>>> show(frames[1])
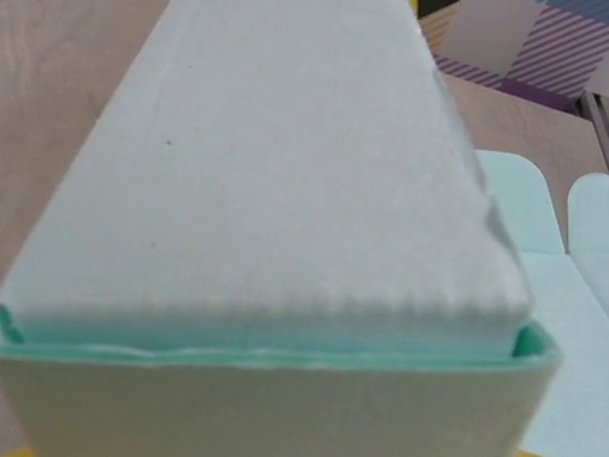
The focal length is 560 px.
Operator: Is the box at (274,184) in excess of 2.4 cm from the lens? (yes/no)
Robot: Yes
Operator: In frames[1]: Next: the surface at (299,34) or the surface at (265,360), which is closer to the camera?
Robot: The surface at (265,360)
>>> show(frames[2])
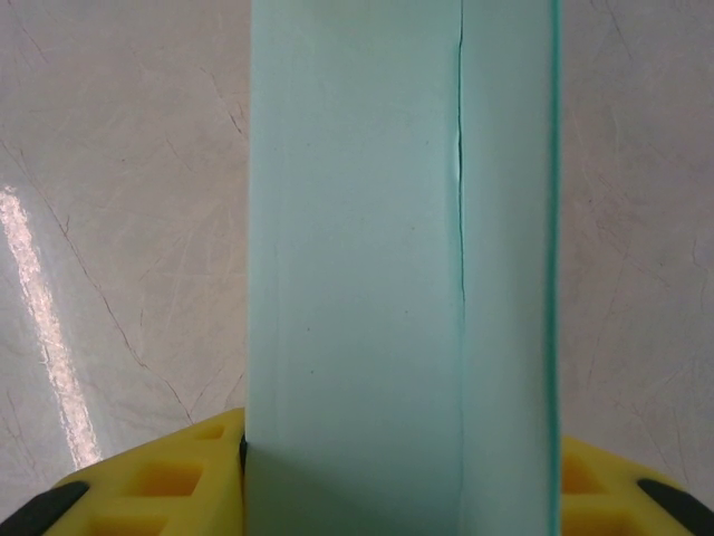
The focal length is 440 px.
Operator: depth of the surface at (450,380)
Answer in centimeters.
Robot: 6.9 cm
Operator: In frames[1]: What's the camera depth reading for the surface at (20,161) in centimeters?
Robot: 36.2 cm
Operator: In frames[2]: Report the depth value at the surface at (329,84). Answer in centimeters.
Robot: 7.6 cm
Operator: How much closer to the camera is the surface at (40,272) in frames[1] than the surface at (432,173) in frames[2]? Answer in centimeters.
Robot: 2.7 cm
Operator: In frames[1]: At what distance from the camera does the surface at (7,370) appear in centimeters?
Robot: 4.1 cm
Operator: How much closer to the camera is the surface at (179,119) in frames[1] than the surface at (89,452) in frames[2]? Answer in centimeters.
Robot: 10.7 cm
